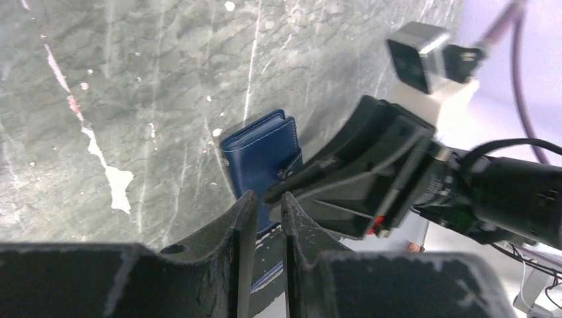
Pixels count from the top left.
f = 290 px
Relative to my gripper, is the card holder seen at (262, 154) on the left or the right? Reply in plain English. Should be left.
The card holder — how far ahead of the fingertips along the approach axis? Reply in plain English. 9.3 centimetres.
